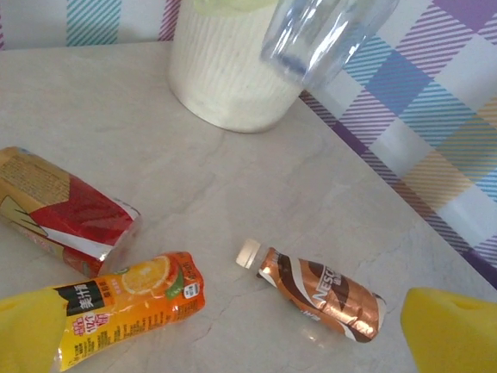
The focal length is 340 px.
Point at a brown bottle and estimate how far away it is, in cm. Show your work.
Location: (320, 295)
Endpoints: (240, 251), (381, 324)
Span in the image = sqrt((381 - 240)^2 + (324 - 251)^2) = 159 px
Real span ≈ 16.1 cm
Depth = focal length * real span / span in the image = 340 * 16.1 / 159 = 34.4 cm
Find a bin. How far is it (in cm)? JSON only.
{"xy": [234, 67], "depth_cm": 45.4}
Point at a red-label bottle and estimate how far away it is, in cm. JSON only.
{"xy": [54, 208], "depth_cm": 28.6}
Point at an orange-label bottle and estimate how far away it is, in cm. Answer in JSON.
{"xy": [127, 302], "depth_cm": 26.4}
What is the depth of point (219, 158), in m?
0.493
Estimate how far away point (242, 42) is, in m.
0.425
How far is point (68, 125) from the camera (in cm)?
42.9
